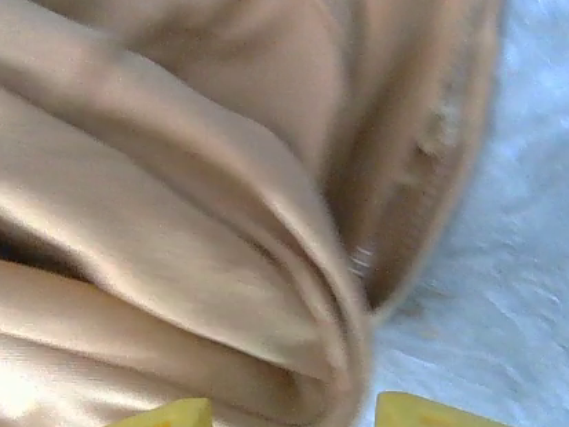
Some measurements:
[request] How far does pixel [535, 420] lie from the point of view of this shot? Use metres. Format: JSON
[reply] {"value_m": 0.136}
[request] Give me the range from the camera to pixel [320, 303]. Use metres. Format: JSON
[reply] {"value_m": 0.114}
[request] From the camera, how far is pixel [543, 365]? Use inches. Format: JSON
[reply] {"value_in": 5.3}
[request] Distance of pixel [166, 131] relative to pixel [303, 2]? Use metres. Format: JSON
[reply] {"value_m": 0.052}
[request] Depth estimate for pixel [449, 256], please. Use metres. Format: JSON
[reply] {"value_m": 0.144}
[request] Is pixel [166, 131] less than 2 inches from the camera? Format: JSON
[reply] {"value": false}
